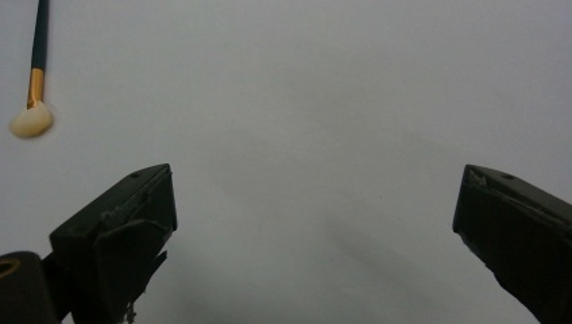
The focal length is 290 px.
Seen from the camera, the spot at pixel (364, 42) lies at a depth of 20.2 cm.
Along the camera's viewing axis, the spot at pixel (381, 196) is 16.2 cm out.
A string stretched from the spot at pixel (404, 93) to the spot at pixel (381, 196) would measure 6.9 cm.
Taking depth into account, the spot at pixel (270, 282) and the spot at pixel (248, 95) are 11.7 cm apart.
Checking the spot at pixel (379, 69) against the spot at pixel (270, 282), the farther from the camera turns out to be the spot at pixel (379, 69).
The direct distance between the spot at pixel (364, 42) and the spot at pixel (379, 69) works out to 2.5 cm.
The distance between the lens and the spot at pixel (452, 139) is 17.0 cm.
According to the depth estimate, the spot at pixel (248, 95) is 19.6 cm from the camera.
